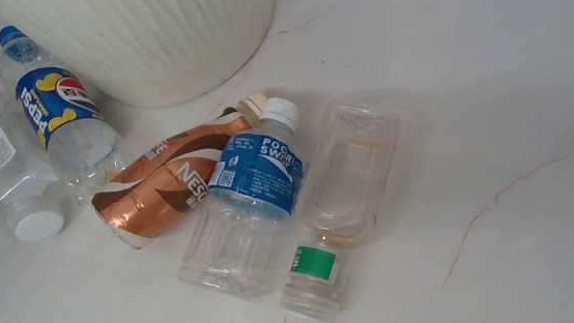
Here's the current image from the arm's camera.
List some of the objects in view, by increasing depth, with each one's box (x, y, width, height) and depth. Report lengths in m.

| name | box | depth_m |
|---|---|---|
| brown Nescafe bottle | [92, 93, 174, 155] | 0.306 |
| clear bottle white cap | [261, 97, 37, 33] | 0.320 |
| clear plastic tray | [281, 99, 118, 224] | 0.337 |
| clear bottle white cap | [6, 197, 58, 45] | 0.345 |

